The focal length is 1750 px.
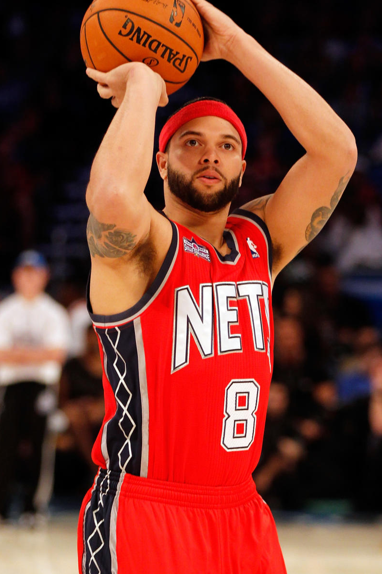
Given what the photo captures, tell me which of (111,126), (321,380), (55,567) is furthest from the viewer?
(321,380)

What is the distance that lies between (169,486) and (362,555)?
9.35 meters

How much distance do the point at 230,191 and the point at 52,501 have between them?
13.4 m

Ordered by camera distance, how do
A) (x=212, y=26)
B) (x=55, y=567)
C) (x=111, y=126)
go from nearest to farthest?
(x=111, y=126) → (x=212, y=26) → (x=55, y=567)

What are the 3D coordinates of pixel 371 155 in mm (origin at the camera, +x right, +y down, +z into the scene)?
(2448, -1788, 23694)

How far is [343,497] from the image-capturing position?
18162mm

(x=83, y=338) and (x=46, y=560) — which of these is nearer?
(x=46, y=560)

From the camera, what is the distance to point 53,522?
17212 mm

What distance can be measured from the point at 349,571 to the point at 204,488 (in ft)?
27.3

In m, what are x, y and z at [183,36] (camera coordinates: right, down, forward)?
(-0.03, -0.89, 6.21)

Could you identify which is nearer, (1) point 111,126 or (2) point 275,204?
(1) point 111,126

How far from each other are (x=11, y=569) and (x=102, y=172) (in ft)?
29.3

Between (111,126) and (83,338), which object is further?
(83,338)

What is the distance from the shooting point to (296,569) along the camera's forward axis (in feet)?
44.8

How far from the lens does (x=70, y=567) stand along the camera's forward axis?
13783 mm

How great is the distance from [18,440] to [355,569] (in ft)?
15.4

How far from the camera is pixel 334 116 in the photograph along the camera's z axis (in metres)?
6.41

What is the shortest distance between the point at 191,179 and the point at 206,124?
23 cm

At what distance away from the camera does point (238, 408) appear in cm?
577

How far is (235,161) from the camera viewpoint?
636cm

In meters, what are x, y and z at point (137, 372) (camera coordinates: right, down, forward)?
(-0.17, 0.28, 5.62)

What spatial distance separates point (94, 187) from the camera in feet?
17.6

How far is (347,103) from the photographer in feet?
81.7
